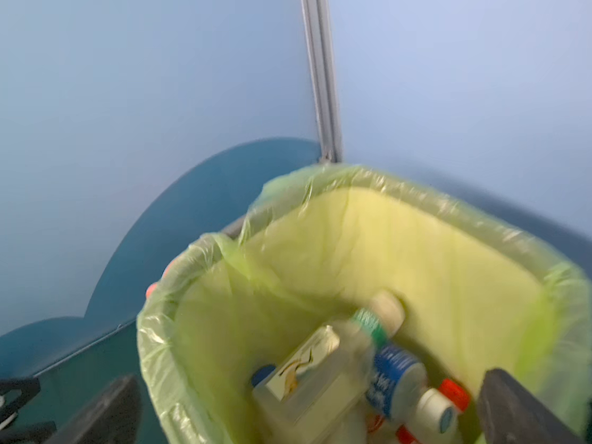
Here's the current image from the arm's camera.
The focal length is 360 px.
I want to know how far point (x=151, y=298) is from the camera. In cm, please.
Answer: It's roughly 28 cm from the lens.
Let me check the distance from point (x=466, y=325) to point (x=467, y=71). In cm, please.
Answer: It comes to 28 cm.
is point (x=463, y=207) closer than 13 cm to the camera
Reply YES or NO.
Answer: NO
